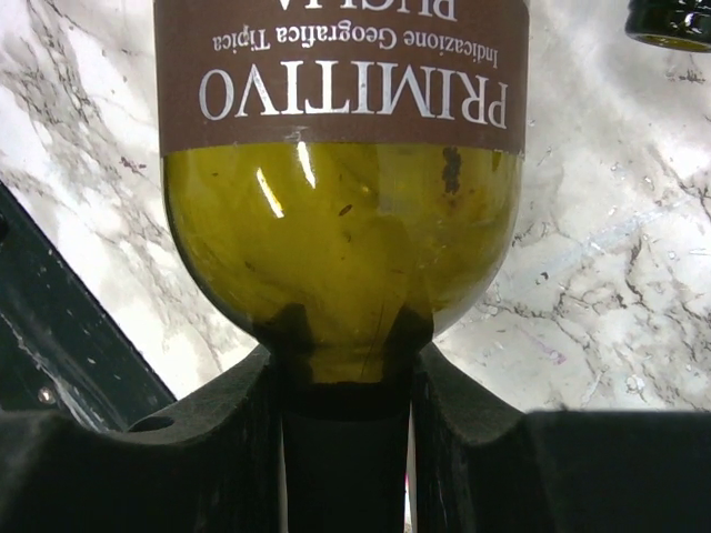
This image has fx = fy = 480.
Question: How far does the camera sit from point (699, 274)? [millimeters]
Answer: approx. 180 millimeters

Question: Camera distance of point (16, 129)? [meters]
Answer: approx. 0.253 meters

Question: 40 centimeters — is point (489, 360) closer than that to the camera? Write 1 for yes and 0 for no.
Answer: 1

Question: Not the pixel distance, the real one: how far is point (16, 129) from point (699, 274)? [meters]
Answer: approx. 0.325 meters

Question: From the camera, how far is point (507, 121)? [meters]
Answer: approx. 0.095 meters

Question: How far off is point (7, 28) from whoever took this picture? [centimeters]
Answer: approx. 23.6 centimeters

